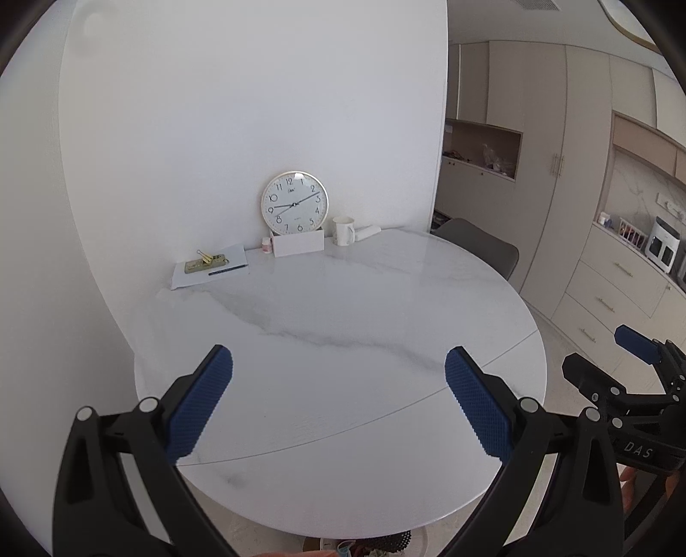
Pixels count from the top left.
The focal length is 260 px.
Roughly how much farther back than the surface at x=445, y=333 is the surface at x=483, y=208? (Unit: inches)
Answer:
60.5
Between the surface at x=474, y=292 and the surface at x=445, y=333, what's the distance? (Unit: inches)
Answer:
10.2
Between the surface at x=485, y=418 and the surface at x=194, y=89, how far is it? (Unit: inches)
Answer:
40.0
whether the surface at x=124, y=303 is farther from the viewer than the surface at x=485, y=418
Answer yes or no.
Answer:
Yes
Can you tell if the surface at x=474, y=292 is more than 10 inches away from the camera? Answer yes or no.
Answer:
Yes
the camera and the surface at x=194, y=89 more than 10 inches apart? Answer yes or no.
Answer:
Yes
